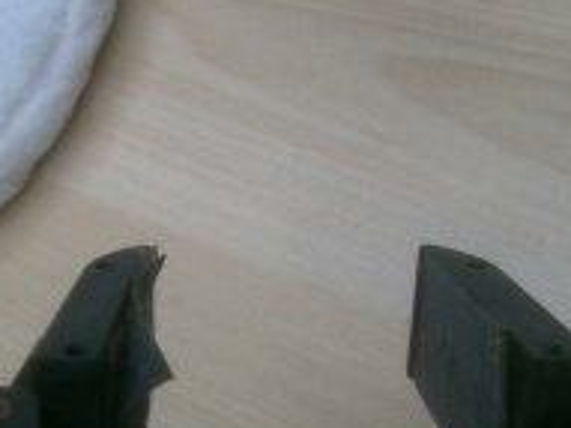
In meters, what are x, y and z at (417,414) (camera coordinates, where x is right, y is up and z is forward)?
(0.030, -0.046, 0.150)

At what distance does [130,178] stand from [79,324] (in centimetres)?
11.6

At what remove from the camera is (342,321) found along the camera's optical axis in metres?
0.160

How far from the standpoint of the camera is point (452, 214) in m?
0.163

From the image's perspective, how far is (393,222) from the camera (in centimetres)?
16.6

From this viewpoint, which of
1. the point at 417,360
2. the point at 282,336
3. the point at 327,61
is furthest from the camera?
the point at 327,61

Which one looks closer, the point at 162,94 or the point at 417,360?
the point at 417,360

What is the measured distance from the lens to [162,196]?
0.183 meters

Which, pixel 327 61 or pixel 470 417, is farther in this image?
pixel 327 61

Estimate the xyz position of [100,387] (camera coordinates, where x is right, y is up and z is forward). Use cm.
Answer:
(-2.1, -1.9, 7.0)

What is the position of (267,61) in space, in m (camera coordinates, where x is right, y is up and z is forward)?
(-0.006, 0.043, 0.189)

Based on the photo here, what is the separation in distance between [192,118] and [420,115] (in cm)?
6.4

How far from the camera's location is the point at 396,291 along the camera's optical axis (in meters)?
0.160

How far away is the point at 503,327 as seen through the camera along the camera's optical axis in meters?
0.078

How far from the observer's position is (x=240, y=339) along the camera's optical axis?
16.5 cm

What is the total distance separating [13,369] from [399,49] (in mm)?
139

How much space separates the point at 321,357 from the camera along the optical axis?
159 millimetres

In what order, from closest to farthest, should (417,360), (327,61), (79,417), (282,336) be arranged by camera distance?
1. (79,417)
2. (417,360)
3. (282,336)
4. (327,61)

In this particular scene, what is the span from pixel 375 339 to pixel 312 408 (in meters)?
0.022

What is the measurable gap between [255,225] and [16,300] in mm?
75

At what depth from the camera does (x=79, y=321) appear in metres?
0.077

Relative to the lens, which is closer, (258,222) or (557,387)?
(557,387)

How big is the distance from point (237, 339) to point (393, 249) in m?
0.045
